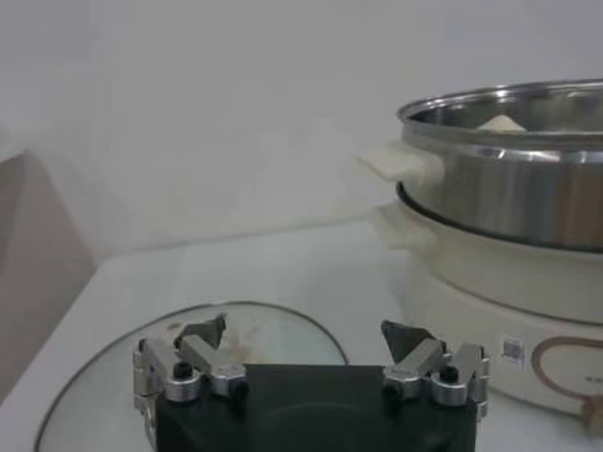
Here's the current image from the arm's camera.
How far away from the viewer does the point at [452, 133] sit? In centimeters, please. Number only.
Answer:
28.5
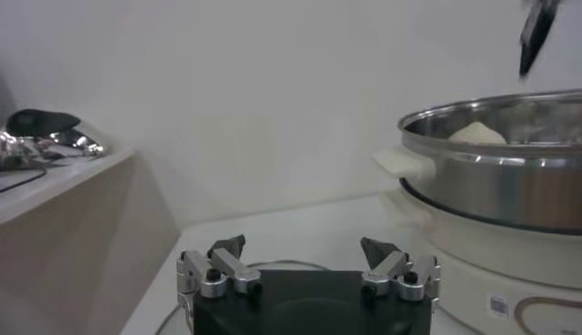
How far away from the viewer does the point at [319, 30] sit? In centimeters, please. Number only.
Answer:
58.9
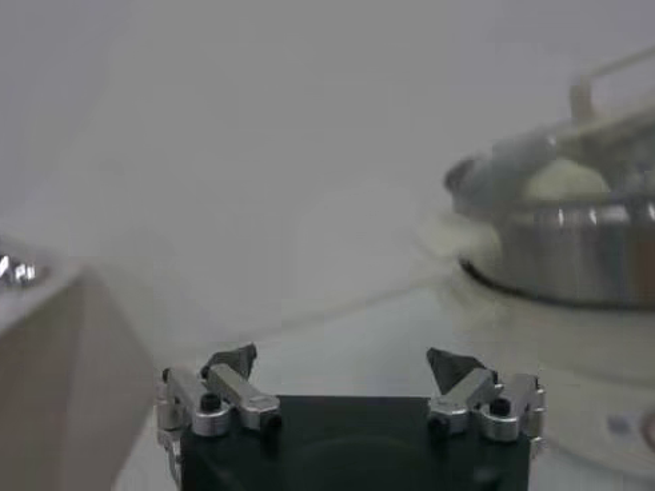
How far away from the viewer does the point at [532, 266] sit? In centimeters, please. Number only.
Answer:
28.8
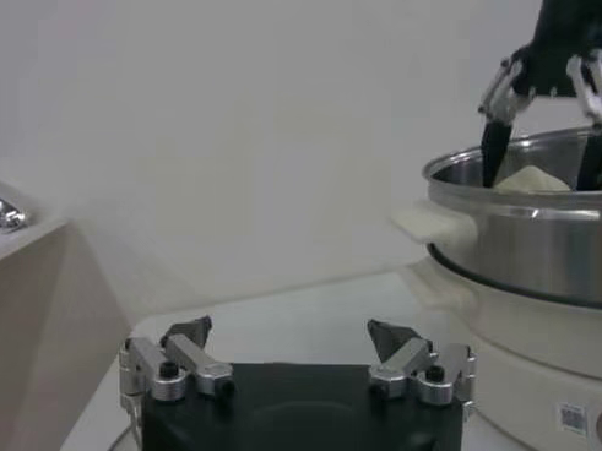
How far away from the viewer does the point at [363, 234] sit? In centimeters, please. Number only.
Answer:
68.4
